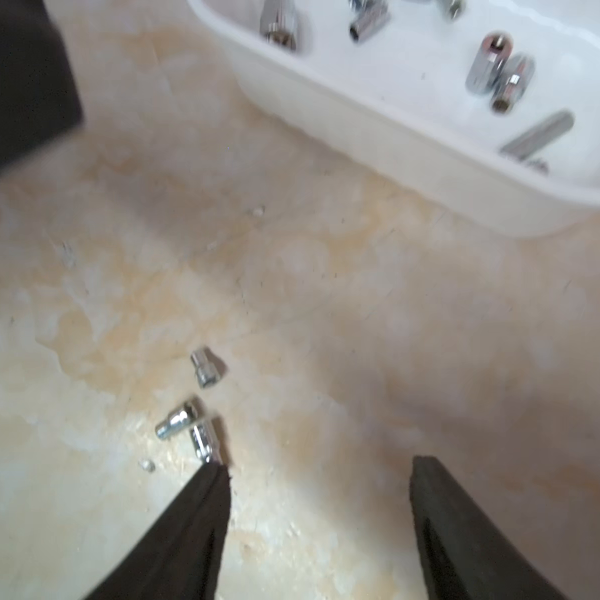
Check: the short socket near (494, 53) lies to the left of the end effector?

nope

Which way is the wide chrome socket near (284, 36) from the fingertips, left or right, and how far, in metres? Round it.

Measured left/right from the fingertips, the wide chrome socket near (284, 36) sits 0.02 metres to the left.

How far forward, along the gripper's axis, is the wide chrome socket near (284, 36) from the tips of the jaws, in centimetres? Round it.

The along-axis distance from the fingertips to the wide chrome socket near (284, 36) works out to 19 centimetres.

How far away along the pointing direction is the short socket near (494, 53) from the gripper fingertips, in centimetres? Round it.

To be level with the short socket near (494, 53), the gripper must still advance 16 centimetres.

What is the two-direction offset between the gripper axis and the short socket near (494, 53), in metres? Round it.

The in-plane displacement from the gripper axis to the short socket near (494, 53) amounts to 0.10 metres to the right and 0.12 metres up.

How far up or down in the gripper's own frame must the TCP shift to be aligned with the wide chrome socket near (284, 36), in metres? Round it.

In the end effector's frame, the vertical correction needed to align with the wide chrome socket near (284, 36) is 0.13 metres up.

